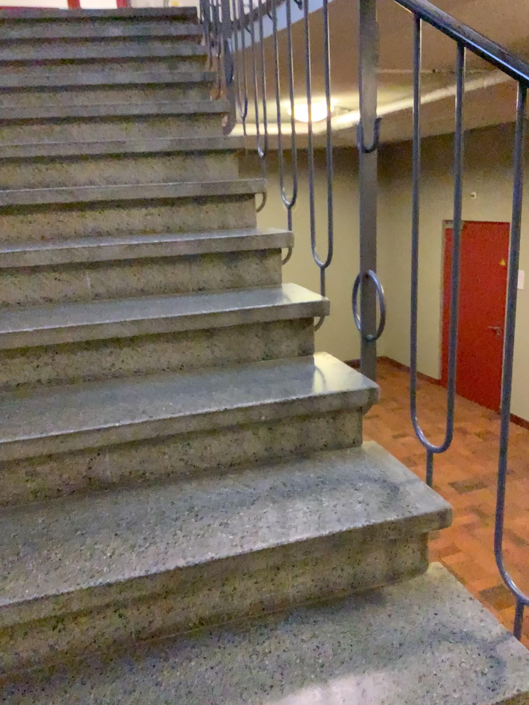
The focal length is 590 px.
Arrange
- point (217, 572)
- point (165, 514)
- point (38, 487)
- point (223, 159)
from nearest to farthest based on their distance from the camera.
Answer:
1. point (217, 572)
2. point (165, 514)
3. point (38, 487)
4. point (223, 159)

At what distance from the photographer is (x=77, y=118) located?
8.30 feet

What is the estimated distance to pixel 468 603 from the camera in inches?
45.4

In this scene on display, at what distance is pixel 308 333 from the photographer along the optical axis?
1.71m

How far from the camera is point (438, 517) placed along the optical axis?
118 cm

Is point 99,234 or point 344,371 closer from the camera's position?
point 344,371

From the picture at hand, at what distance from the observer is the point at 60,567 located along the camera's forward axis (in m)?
1.04

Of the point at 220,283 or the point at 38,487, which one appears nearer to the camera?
the point at 38,487

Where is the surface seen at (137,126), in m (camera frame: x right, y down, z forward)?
(-0.54, -0.93, 2.51)

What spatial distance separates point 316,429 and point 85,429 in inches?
21.2

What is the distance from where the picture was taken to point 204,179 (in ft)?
7.18

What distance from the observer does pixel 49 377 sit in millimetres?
1539

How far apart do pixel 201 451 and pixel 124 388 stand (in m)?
0.30

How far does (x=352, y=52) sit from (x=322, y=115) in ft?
0.66

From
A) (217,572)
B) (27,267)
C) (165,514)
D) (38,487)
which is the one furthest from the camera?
(27,267)

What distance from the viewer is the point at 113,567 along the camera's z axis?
1.04 m

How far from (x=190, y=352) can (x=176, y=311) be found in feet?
0.43

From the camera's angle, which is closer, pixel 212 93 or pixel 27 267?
pixel 27 267

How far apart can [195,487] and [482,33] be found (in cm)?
260

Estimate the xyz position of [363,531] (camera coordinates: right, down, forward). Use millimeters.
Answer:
(196, 366, 1151)

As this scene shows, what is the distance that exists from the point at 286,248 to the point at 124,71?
1590mm

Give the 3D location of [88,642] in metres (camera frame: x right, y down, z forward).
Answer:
(-0.32, 0.54, 1.07)

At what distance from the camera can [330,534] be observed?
1125 mm
